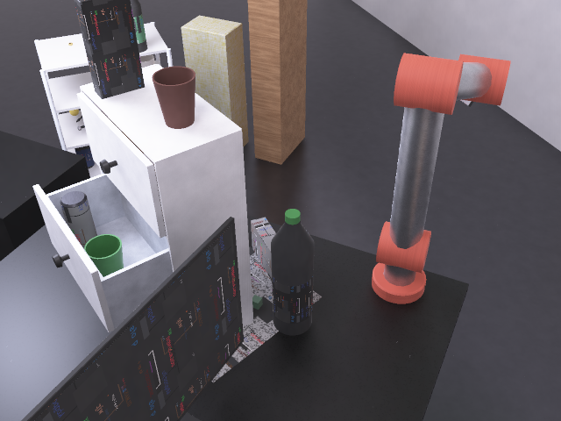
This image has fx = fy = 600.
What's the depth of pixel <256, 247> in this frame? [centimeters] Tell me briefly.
Along the camera's viewing axis, pixel <256, 247> is 151cm out.
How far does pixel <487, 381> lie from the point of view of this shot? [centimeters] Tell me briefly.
The picture puts pixel <487, 381> at a depth of 232cm.
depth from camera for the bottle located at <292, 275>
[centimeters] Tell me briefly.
The scene depth at the bottle located at <292, 275> is 121cm.
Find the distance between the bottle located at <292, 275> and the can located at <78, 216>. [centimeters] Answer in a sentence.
In the real scene, the bottle located at <292, 275> and the can located at <78, 216> are separated by 45cm, point to point.
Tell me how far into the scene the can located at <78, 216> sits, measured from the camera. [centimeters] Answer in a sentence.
The camera sees the can located at <78, 216> at a depth of 122cm.
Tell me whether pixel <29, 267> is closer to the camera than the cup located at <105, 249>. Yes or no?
no
